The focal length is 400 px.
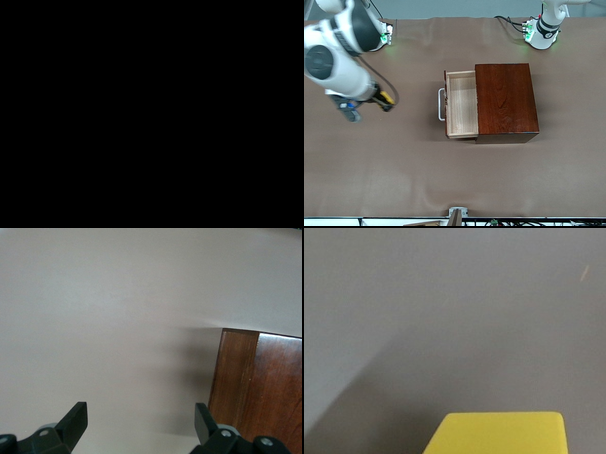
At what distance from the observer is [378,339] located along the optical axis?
1.630 feet

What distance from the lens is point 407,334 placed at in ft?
1.621

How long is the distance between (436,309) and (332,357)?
0.450 ft

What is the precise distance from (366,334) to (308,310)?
0.226 feet

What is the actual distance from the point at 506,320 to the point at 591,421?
0.179 m

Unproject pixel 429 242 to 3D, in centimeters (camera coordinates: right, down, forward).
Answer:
(-2.7, -11.2, 47.1)

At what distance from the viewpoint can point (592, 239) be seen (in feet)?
1.503

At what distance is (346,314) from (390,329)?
0.170 ft

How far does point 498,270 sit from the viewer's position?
472 mm

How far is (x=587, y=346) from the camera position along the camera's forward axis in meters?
0.485

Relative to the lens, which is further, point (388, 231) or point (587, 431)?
point (587, 431)

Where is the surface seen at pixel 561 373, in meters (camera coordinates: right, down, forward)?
(0.136, 0.041, 0.494)

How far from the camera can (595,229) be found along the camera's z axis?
17.94 inches

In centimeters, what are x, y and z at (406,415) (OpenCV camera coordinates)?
(-5.9, 9.4, 51.6)

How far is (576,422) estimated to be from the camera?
50.8 centimetres

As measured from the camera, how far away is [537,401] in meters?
0.504

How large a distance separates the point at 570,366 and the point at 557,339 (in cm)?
4.0

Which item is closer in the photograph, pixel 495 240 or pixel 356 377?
pixel 495 240

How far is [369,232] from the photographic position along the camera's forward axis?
0.472m

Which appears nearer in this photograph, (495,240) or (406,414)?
(495,240)

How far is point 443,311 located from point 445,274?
44mm
